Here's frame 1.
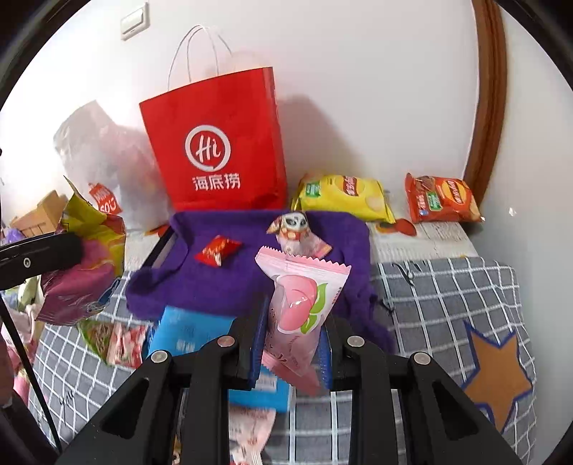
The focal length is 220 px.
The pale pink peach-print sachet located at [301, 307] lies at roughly 86 millimeters from the camera.
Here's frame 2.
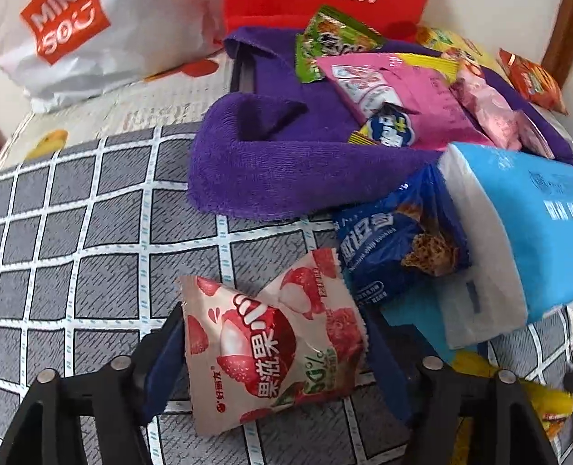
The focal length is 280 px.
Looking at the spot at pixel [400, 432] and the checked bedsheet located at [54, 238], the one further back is the checked bedsheet located at [54, 238].
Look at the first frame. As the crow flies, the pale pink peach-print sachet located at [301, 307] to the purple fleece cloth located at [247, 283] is 233 millimeters.
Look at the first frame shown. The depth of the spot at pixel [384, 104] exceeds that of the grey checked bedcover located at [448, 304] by 111 millimeters.
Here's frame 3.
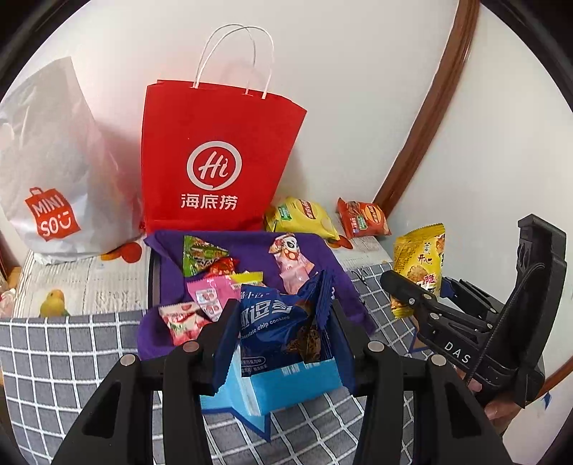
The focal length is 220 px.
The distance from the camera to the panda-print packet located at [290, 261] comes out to 375 millimeters.
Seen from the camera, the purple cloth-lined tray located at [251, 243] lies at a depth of 412 millimeters.
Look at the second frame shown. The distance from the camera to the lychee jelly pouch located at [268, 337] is 91 millimeters.
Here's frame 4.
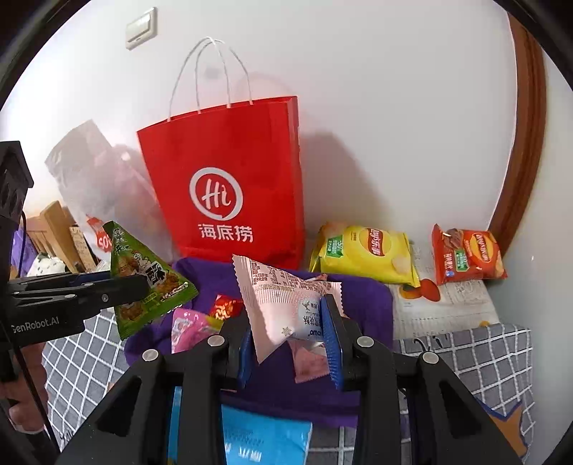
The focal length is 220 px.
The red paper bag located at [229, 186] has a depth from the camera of 277 millimeters.
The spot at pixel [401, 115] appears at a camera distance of 296 millimeters.
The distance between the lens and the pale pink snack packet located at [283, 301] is 103 millimeters.
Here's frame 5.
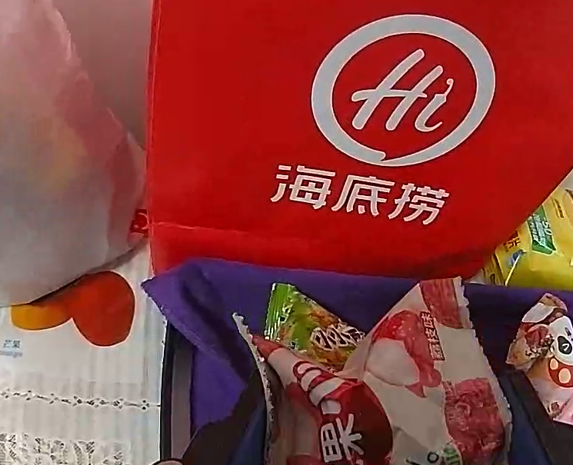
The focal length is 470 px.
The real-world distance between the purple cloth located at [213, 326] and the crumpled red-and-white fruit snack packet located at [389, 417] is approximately 172 millimeters.
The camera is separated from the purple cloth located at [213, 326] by 254 millimeters.
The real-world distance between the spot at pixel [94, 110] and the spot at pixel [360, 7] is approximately 151 millimeters.
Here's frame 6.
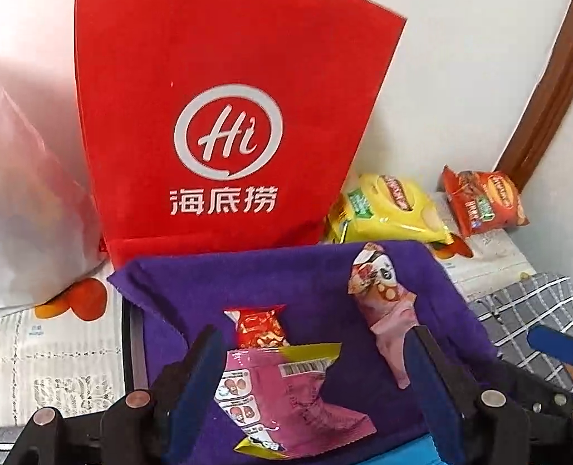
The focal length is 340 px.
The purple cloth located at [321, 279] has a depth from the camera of 357 millimeters.
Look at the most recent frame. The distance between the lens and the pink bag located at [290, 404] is 207 millimeters.
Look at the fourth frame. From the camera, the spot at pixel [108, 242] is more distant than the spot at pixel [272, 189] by 60 millimeters.
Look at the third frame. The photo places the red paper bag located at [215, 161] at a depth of 298 millimeters.
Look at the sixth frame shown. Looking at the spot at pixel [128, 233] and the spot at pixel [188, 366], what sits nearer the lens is the spot at pixel [188, 366].
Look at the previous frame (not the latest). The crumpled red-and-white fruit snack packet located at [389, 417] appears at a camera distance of 95 millimeters.
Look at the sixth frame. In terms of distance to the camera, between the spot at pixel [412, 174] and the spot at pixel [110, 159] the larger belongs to the spot at pixel [412, 174].
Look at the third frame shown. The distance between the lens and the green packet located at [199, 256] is 302 millimeters.
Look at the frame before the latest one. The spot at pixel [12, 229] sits 205 millimeters from the camera.
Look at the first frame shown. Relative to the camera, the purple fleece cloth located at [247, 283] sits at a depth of 307 millimeters.
